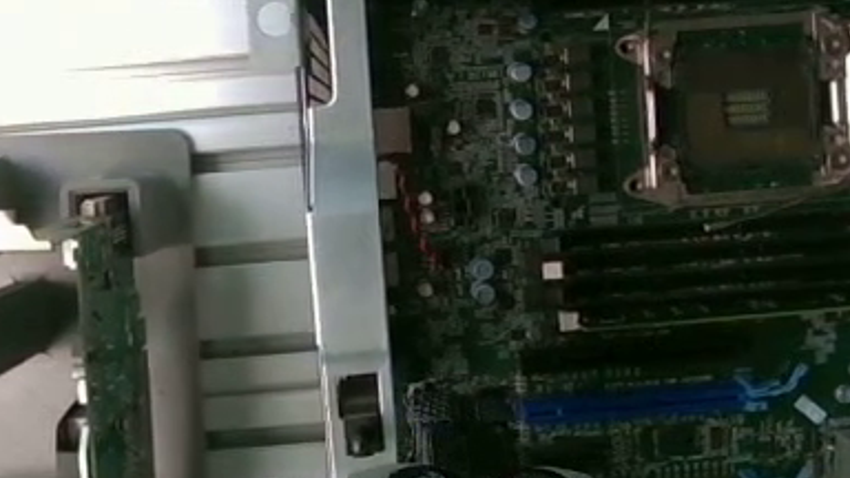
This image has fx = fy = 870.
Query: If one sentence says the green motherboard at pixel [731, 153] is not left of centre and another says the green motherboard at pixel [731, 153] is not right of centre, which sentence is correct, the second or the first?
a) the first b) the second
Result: a)
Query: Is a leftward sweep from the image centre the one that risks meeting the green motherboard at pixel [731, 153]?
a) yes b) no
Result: b)
